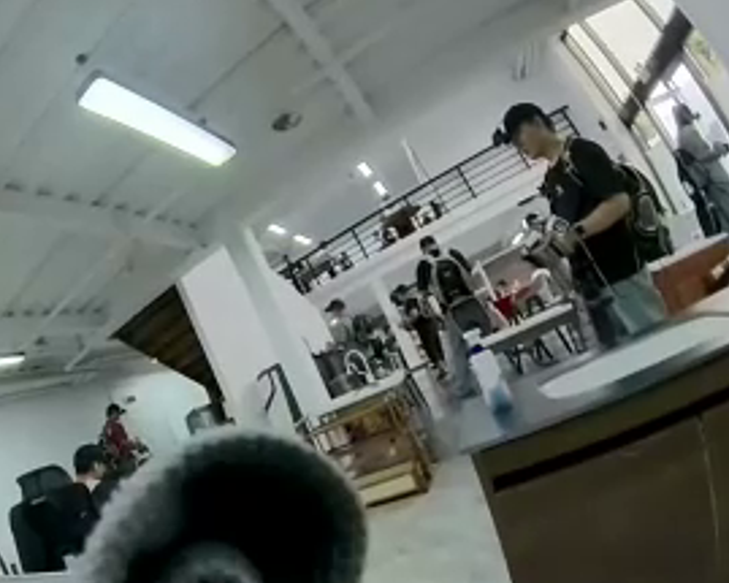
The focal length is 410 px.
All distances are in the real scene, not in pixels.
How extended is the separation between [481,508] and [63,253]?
3.617m

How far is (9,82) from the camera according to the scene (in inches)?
58.93

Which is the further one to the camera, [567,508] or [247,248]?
[247,248]

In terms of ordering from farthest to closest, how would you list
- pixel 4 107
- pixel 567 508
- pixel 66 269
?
pixel 66 269, pixel 4 107, pixel 567 508

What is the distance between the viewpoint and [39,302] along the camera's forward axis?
3212 millimetres

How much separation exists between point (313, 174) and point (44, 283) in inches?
103.02

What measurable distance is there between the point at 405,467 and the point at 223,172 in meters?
2.743

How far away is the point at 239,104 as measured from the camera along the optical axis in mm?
2787

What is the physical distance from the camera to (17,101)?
1614mm

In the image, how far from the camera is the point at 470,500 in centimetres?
231.7

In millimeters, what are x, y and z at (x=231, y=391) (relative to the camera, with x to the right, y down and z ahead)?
(-1302, 989, 3924)

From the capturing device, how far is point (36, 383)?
3.798m

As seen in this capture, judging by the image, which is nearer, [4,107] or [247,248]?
[4,107]

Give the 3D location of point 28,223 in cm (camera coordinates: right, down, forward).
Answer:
(-213.6, -60.4, 218.3)

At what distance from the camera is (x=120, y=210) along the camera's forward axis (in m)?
2.958

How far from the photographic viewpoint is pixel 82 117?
2.009 m

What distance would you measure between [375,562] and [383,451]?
4.089 ft

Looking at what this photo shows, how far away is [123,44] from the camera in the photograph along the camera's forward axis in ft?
5.971

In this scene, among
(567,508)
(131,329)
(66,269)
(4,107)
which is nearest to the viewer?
(567,508)

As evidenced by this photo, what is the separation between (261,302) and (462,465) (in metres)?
2.142

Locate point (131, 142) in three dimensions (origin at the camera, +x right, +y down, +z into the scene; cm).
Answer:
(-142.1, -106.8, 244.2)

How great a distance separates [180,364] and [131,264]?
1.924 meters
